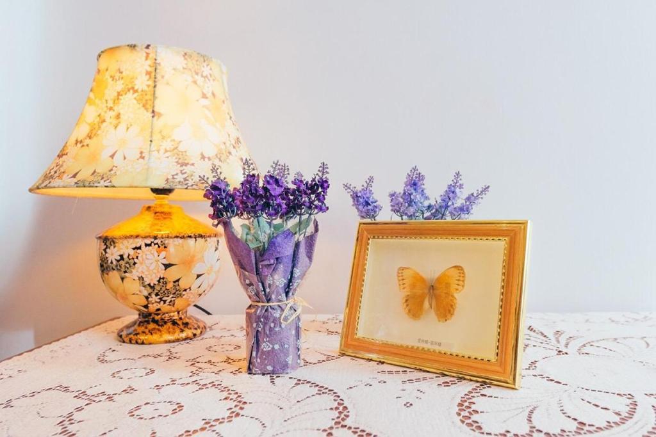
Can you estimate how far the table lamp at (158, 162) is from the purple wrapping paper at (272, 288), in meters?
The estimated distance from the table lamp at (158, 162) to the purple wrapping paper at (272, 288) is 0.229 m.
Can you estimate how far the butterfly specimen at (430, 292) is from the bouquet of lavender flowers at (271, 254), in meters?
The estimated distance from the butterfly specimen at (430, 292) to the bouquet of lavender flowers at (271, 254) is 0.191 m.
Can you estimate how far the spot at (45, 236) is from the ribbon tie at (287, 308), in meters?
The estimated distance from the spot at (45, 236) to the ribbon tie at (287, 308) is 0.629 m.
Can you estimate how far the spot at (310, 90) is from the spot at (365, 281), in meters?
The estimated distance from the spot at (310, 90) to the spot at (365, 281) is 0.407 m.
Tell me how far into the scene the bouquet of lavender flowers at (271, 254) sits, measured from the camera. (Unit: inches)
Seen from the camera, the bouquet of lavender flowers at (271, 254) lies at a depth of 24.7 in.
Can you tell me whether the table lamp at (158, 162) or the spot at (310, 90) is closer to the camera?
Comparing the table lamp at (158, 162) and the spot at (310, 90), the smaller distance from the camera belongs to the table lamp at (158, 162).
